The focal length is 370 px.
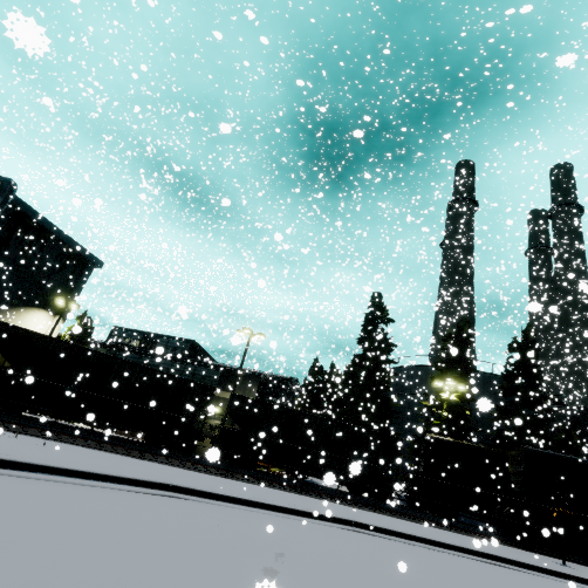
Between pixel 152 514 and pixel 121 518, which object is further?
pixel 152 514

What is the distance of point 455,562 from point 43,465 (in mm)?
11795

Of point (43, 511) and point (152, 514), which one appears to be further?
point (152, 514)

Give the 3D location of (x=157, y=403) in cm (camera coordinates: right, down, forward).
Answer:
(-808, 654, 2331)

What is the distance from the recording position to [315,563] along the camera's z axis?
24.5ft

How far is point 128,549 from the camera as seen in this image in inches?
223

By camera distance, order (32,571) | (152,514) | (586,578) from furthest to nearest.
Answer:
(586,578) > (152,514) > (32,571)

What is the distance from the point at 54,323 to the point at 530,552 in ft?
137

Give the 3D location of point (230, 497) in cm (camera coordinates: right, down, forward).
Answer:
(-192, 626, 1202)

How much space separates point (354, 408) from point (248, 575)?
33.7 m

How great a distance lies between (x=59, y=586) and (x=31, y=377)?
82.9 inches

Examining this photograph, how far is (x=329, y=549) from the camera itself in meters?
9.00

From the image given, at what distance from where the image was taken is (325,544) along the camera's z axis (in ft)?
31.3

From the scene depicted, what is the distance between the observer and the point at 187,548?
6378 mm

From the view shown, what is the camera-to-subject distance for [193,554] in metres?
6.15

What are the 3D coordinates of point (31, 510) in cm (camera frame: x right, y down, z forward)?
(-418, 345, 641)

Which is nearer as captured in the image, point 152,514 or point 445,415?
point 152,514

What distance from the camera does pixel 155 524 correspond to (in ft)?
24.5

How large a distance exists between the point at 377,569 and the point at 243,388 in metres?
27.4

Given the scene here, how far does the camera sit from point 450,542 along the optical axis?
13.6 m

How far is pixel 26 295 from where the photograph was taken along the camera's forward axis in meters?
35.8

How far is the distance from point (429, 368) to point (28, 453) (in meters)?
36.3

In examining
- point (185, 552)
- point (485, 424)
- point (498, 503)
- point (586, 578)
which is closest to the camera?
point (185, 552)
